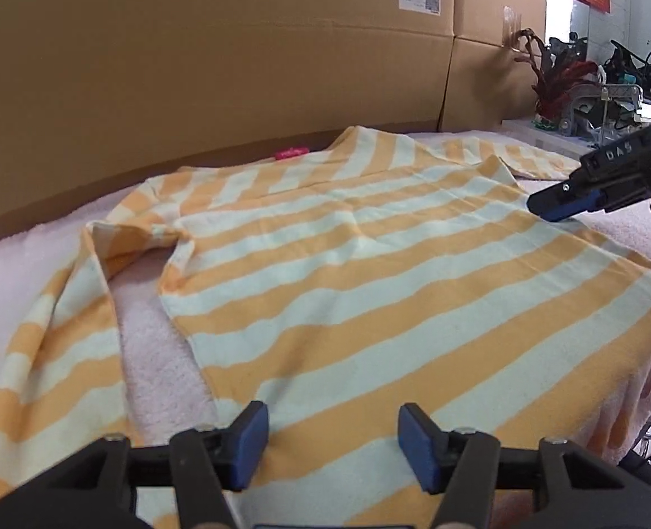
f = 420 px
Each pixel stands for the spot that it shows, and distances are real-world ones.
Operator: distance between the spot at 621,327 and the spot at 361,178? A rough figure will do.
Robot: Around 0.27 metres.
Operator: depth check: the spot at 361,178 beyond the spot at 255,340? Return a boolean.
Robot: True
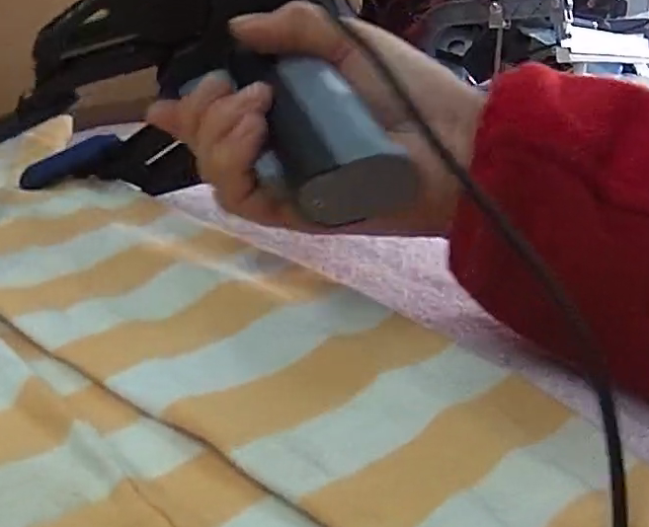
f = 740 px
Operator: distance between the spot at 212,325 and the spot at 437,507? A rough figure will do.
Robot: Around 0.11 metres.
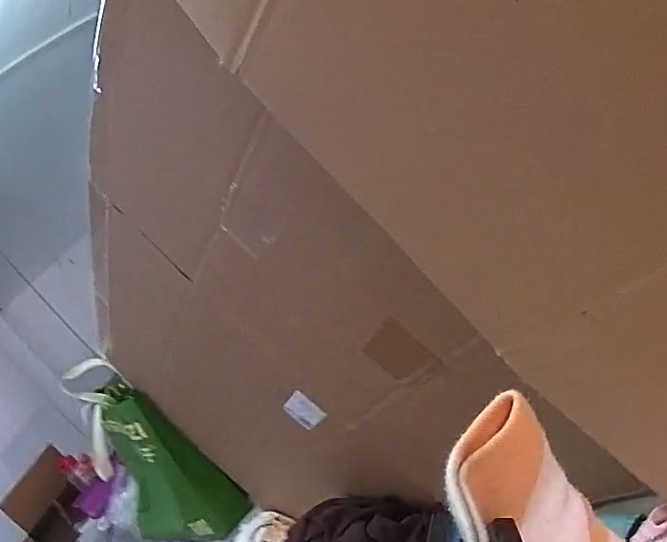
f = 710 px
Operator: distance between the spot at 646,137 and the spot at 55,138? A rough figure will do.
Robot: Around 2.16 metres.
